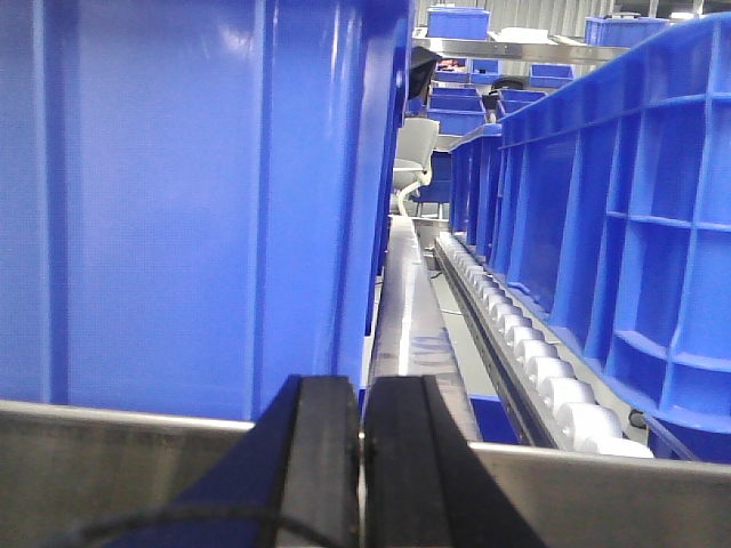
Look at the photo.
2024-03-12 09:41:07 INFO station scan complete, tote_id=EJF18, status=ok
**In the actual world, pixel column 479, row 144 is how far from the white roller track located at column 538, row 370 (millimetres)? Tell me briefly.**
442 mm or so.

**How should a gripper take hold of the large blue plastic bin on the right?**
Grip it firmly by its rim

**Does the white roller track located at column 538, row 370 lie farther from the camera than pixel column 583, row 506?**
Yes.

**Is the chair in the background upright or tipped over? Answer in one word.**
Upright

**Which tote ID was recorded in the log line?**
EJF18

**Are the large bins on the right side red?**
No, they are blue

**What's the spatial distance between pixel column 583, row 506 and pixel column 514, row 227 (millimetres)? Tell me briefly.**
~345 mm

